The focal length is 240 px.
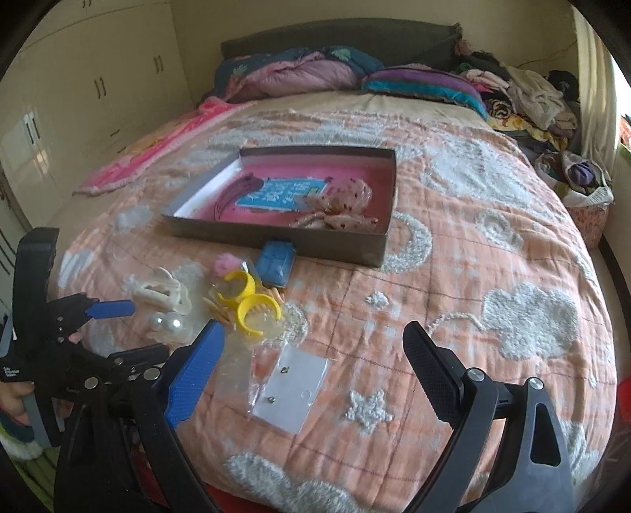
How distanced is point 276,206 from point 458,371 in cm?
29.5

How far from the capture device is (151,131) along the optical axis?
6.266 feet

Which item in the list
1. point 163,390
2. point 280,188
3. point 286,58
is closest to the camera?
point 163,390

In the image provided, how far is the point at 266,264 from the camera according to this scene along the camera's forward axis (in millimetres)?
230

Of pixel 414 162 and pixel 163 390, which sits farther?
pixel 414 162

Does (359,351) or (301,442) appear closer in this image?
(301,442)

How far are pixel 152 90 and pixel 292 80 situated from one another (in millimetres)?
1929

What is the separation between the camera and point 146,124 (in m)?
1.812

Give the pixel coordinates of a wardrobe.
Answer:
(99,99)

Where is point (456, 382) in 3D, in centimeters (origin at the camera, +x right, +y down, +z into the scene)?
(5.1, 4.4, 6.7)

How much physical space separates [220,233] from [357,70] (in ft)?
4.221

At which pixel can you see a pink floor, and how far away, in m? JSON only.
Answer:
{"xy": [355, 165], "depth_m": 0.385}

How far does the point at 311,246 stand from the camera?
241 mm

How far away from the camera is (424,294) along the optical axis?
0.676 ft

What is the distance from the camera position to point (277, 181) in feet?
1.239

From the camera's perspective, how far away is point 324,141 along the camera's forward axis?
496 millimetres

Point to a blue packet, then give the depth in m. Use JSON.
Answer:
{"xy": [277, 262], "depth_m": 0.230}

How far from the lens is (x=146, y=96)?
166.0 cm

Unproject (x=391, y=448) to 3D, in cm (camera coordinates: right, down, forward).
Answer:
(5.5, 13.5, 12.7)

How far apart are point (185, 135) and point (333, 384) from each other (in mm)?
994
